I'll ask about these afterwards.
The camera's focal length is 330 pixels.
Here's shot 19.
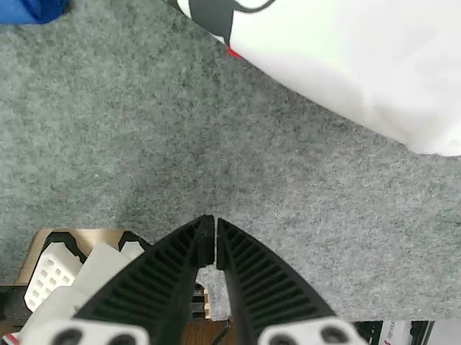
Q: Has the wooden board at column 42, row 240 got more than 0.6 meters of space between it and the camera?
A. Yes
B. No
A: B.
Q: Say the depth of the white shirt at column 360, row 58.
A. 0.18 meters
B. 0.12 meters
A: B.
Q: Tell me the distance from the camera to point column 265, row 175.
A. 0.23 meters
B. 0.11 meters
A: A.
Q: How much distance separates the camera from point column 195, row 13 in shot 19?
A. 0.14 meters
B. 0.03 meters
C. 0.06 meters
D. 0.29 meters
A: A.
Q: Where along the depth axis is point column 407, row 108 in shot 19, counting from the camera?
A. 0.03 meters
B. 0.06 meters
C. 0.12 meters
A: C.
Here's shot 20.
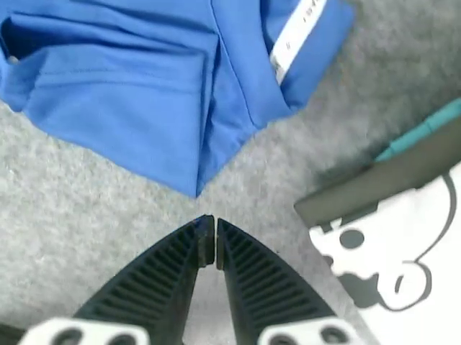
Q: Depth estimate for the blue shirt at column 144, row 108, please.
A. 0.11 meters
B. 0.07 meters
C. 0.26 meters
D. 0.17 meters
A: D.
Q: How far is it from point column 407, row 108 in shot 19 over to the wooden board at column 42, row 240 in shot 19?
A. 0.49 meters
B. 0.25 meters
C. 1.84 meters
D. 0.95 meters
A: B.
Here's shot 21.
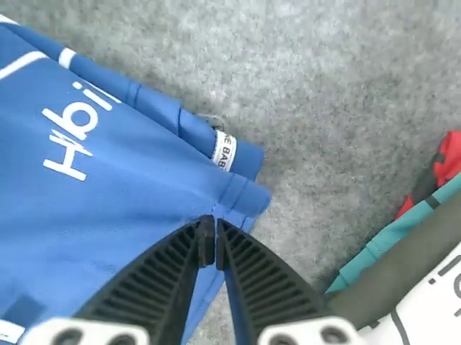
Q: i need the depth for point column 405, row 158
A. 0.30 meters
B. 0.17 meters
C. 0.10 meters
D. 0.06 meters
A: B.
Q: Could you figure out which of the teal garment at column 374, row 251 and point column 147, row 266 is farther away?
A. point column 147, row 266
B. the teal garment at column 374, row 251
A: B.
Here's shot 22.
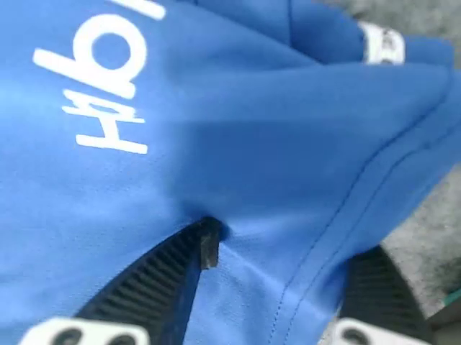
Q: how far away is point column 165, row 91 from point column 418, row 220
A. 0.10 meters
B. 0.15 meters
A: A.
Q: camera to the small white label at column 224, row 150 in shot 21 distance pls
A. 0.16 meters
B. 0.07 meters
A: A.
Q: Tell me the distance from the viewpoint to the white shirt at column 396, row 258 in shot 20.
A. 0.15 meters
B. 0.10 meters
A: A.
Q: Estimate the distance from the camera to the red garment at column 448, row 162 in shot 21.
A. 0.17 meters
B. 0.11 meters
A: A.
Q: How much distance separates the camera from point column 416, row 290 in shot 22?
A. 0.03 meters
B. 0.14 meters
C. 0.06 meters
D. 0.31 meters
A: B.
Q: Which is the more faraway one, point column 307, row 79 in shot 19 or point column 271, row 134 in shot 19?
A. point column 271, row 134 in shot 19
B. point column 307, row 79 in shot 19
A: A.
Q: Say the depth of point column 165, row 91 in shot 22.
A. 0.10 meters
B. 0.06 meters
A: A.
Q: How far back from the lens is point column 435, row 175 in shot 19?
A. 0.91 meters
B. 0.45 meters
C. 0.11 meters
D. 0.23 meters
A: D.
